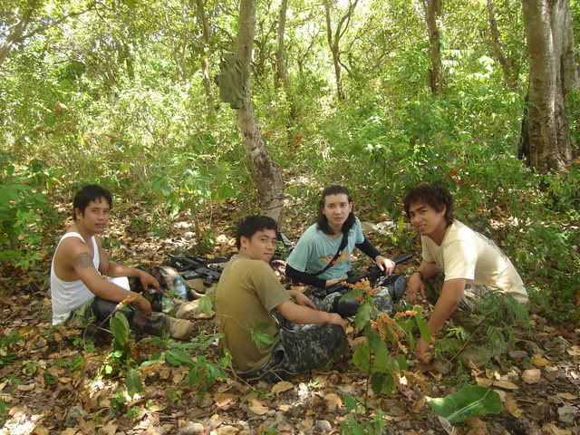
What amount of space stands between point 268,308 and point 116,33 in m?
11.4

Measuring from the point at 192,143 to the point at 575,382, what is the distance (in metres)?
4.52

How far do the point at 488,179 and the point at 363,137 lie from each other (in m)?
1.42

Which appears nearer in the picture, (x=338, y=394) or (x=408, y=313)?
(x=408, y=313)

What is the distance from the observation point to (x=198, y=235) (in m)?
5.84

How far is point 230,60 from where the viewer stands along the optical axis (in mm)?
5340

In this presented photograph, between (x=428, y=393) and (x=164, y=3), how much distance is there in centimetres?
1038

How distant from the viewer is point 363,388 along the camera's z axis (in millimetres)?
2994

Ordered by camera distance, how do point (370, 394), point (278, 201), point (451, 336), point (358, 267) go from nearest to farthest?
point (370, 394) → point (451, 336) → point (358, 267) → point (278, 201)

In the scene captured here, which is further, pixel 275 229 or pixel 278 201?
pixel 278 201

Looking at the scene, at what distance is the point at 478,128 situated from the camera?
18.7ft

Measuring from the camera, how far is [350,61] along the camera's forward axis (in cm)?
1530

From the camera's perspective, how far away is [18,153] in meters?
6.32

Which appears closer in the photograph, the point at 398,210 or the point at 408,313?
the point at 408,313

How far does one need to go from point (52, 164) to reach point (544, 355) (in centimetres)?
662

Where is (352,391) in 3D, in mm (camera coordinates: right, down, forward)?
(424, 1168, 2977)

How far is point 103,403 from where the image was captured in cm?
296

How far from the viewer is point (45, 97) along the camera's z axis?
7754 mm

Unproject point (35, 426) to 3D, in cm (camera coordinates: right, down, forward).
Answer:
(-162, 133, 282)

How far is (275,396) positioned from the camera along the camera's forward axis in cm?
302

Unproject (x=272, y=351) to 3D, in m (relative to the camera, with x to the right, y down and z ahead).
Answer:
(-0.12, 0.93, 3.08)

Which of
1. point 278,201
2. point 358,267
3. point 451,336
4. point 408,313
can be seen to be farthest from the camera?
point 278,201

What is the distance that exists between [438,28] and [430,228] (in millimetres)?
6221
